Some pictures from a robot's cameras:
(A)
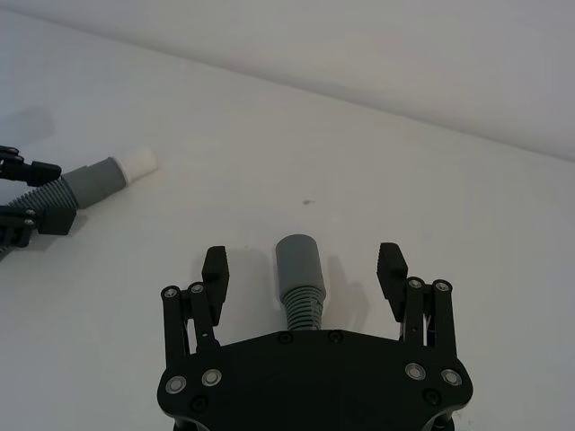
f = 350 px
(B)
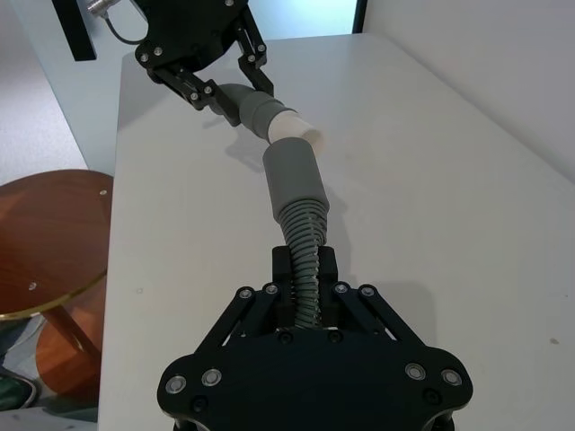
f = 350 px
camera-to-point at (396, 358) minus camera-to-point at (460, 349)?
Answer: -162 mm
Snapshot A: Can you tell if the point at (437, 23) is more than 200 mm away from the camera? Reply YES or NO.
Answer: YES
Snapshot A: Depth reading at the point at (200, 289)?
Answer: 152 mm
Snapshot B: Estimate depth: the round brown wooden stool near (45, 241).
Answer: 823 mm
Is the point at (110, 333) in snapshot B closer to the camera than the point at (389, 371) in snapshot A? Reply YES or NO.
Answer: NO
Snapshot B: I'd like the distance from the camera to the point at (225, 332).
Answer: 137 mm
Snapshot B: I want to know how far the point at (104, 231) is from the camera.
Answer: 833 mm
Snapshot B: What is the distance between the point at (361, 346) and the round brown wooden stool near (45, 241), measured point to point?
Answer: 926 mm
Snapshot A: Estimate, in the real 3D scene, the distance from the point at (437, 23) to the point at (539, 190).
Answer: 181 mm
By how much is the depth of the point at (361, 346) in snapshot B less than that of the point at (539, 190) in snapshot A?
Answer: 206 mm
